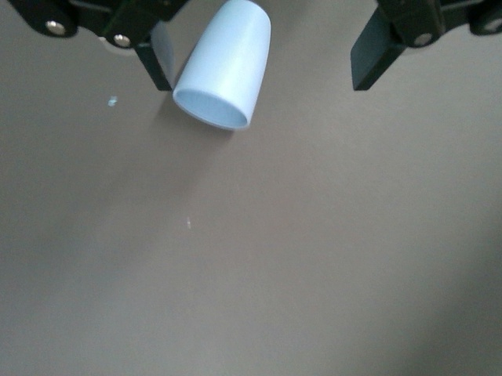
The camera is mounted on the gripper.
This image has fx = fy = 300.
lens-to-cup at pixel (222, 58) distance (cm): 25
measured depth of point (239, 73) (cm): 26
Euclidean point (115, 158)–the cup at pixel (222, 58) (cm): 16
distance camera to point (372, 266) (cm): 33
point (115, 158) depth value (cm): 32
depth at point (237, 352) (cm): 33
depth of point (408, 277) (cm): 34
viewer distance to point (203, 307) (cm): 32
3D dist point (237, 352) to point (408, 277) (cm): 21
